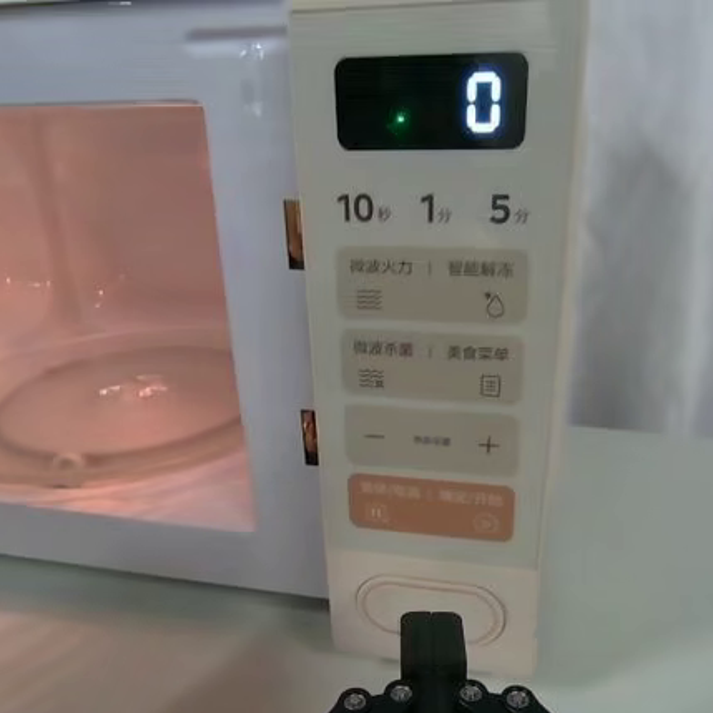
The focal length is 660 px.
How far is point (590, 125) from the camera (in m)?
0.48
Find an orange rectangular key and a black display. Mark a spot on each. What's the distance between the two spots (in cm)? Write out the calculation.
Orange rectangular key: pixel (431, 507), depth ≈ 23.1 cm
Black display: pixel (431, 103), depth ≈ 17.7 cm
Difference across the image ≈ 11.8 cm
Depth difference = 23.1 − 17.7 = 5.4 cm
Straight-line distance = √(difference across the image² + depth difference²) = √(11.8² + 5.4²) = 13.0 cm
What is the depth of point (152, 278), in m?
0.57
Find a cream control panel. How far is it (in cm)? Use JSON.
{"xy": [432, 333], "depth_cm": 20.4}
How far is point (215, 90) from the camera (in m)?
0.19
